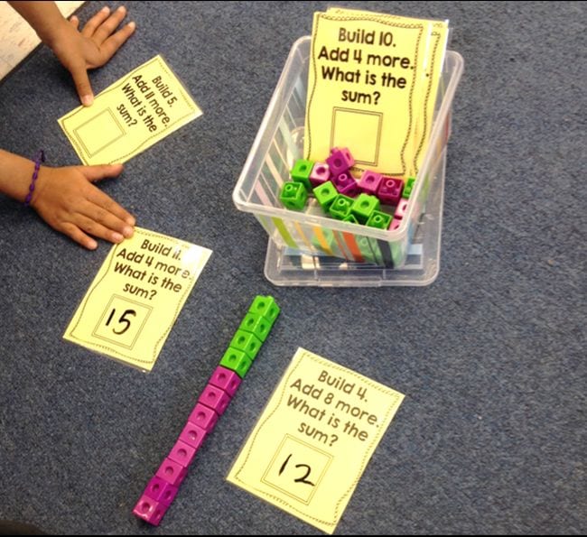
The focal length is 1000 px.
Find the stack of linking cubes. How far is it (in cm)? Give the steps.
Location: (209, 409)
Endpoints: (144, 519), (272, 297)
Span in pixels = sqrt((272 - 144)**2 + (519 - 297)**2) = 256 px
Actual span ~ 22.4 cm
Depth = focal length * actual span / span in pixels = 1000 * 22.4 / 256 = 87.5 cm
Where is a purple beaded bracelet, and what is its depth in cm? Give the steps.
Location: (34, 175)
Endpoints: (26, 206), (41, 149)
Span in pixels = sqrt((41 - 26)**2 + (206 - 149)**2) = 59 px
Actual span ~ 6.0 cm
Depth = focal length * actual span / span in pixels = 1000 * 6.0 / 59 = 101.7 cm
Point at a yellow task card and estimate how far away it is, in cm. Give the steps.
Location: (368, 88)
Endpoints: (368, 13), (368, 168)
Span in pixels = 168 - 13 = 155 px
Actual span ~ 13.3 cm
Depth = focal length * actual span / span in pixels = 1000 * 13.3 / 155 = 85.8 cm
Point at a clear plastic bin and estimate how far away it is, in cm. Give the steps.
Location: (313, 220)
Endpoints: (248, 155), (438, 229)
Span in pixels = sqrt((438 - 248)**2 + (229 - 155)**2) = 204 px
Actual span ~ 18.1 cm
Depth = focal length * actual span / span in pixels = 1000 * 18.1 / 204 = 88.7 cm
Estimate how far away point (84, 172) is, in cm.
98.6
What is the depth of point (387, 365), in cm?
87.9
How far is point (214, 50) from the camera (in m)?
1.062
